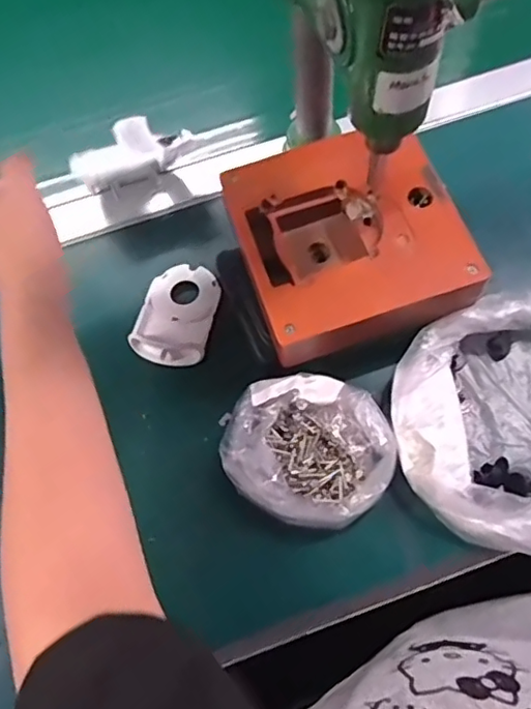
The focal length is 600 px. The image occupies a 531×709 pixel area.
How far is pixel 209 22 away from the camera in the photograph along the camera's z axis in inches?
32.82

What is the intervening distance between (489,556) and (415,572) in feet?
0.16

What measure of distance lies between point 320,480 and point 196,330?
152 mm

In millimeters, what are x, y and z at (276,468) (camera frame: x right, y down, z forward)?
(8, 77, 407)

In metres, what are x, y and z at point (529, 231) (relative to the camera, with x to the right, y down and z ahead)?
(0.219, -0.102, 0.489)

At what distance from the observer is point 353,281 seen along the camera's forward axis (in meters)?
0.41

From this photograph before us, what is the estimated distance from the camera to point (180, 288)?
0.48 m

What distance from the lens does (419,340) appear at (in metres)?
0.43

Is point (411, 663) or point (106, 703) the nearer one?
point (106, 703)

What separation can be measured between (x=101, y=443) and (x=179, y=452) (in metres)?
0.08

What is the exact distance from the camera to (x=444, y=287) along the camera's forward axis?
1.311 feet

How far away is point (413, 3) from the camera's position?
25.0 cm

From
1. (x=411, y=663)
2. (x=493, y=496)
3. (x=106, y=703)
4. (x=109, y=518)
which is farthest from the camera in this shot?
(x=493, y=496)

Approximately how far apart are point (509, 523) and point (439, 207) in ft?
0.71

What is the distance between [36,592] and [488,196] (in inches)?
17.65

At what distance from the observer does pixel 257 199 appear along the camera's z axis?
435 mm

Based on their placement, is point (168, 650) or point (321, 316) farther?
point (321, 316)

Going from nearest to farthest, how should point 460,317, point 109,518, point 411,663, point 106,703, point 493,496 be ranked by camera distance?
point 106,703
point 411,663
point 109,518
point 493,496
point 460,317

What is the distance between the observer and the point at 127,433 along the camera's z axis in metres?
0.45

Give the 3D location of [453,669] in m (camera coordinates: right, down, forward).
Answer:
(0.088, 0.147, 0.280)

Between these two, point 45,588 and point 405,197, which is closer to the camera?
point 45,588

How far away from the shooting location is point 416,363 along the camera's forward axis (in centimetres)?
41.9

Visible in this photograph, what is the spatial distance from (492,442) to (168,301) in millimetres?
267
